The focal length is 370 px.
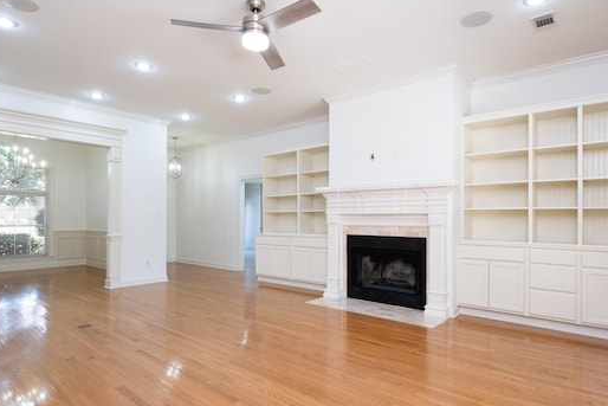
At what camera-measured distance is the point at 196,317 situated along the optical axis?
4.45 m

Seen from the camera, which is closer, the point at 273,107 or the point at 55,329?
the point at 55,329

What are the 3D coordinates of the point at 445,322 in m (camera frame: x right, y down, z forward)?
(1.65, 1.39, 4.26)

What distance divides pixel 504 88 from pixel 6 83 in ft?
22.1

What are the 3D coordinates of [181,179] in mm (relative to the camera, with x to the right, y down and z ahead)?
(-3325, -642, 9952)

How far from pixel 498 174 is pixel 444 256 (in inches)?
52.3

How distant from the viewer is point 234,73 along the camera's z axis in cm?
463

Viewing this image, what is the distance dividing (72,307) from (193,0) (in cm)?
428

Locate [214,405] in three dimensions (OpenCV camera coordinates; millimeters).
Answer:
(-586, 1328, 2398)

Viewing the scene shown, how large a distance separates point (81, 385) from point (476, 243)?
4.20m

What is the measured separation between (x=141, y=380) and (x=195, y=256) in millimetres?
6807

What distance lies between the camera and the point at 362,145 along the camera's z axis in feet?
17.1

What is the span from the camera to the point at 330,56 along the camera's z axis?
13.5 ft

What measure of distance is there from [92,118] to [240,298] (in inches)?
154

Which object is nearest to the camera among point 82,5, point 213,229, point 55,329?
point 82,5

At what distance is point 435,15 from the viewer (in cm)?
329

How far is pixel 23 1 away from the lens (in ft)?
10.1

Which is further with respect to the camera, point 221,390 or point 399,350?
point 399,350

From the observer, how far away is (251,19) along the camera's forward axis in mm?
2883

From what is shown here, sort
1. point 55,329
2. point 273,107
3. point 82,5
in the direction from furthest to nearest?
point 273,107, point 55,329, point 82,5

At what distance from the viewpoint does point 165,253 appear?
701 cm

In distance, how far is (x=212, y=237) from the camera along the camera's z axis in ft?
29.3

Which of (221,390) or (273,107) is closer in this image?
(221,390)
